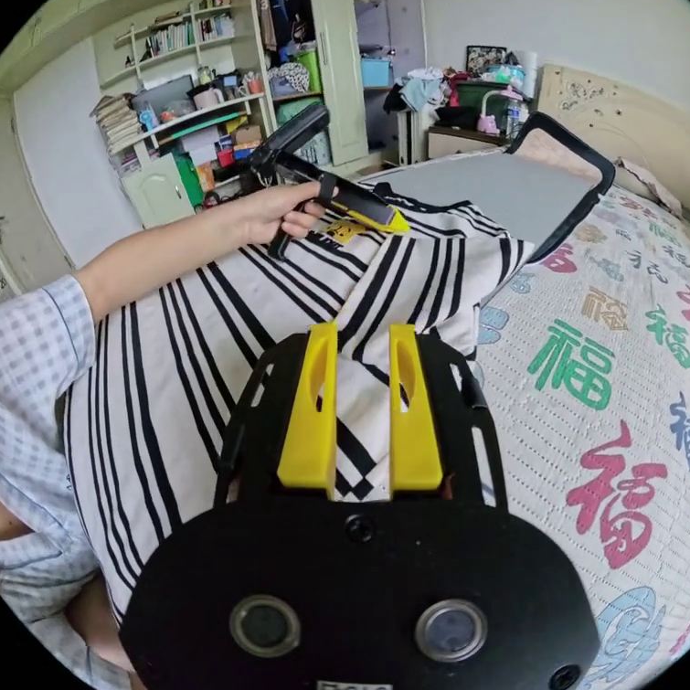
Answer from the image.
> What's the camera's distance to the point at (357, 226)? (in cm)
40.8
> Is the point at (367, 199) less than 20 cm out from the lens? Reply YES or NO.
NO
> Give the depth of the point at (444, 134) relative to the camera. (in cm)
135.2
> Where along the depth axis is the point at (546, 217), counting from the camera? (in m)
0.417
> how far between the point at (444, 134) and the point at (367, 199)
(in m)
1.792
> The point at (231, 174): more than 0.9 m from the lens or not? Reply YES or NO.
YES
